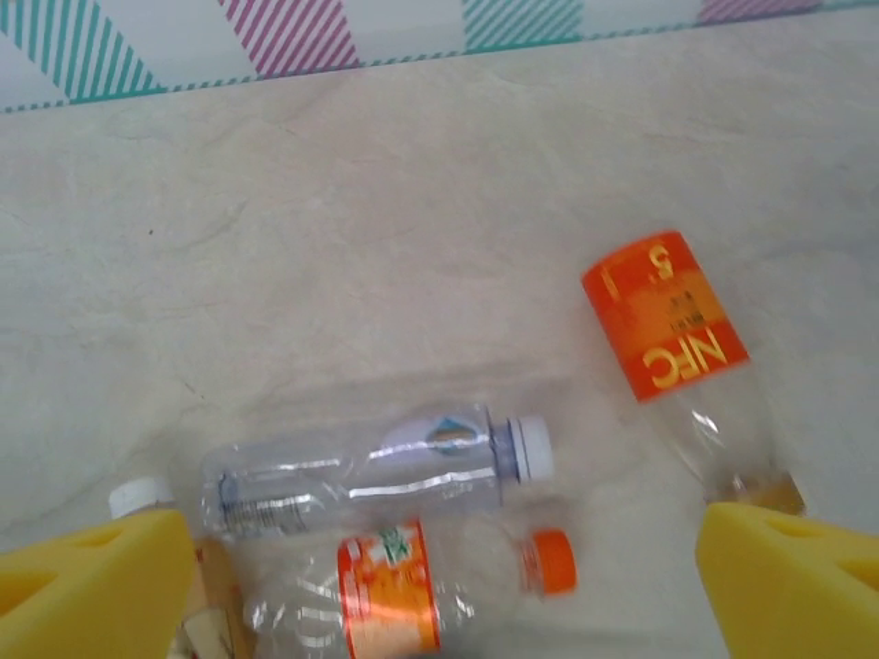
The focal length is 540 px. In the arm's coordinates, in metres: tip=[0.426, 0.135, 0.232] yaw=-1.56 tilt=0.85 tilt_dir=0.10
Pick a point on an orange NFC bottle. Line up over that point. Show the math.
Orange NFC bottle: pixel (673, 343)
Spot straight below the gripper: (483, 546)
Offset right in the image ≈ 0.099 m
Offset up in the image ≈ 0.090 m
Image right, in the arm's axes = (cos(yaw), sin(yaw)) = (cos(-1.56), sin(-1.56)) = (0.011, -1.000)
Image up, in the arm's axes = (-sin(yaw), cos(yaw)) = (1.000, 0.011)
Move = offset right · image right + offset up · image up = 0.099 · (0.011, -1.000) + 0.090 · (1.000, 0.011) = (0.091, -0.098) m
Target = tip + move = (0.426, 0.135) + (0.091, -0.098) = (0.517, 0.037) m
Distance to move = √(0.091² + (-0.098)²) = 0.134 m
Lined up before moving (within 0.02 m)? 0.134 ≥ 0.02, so no
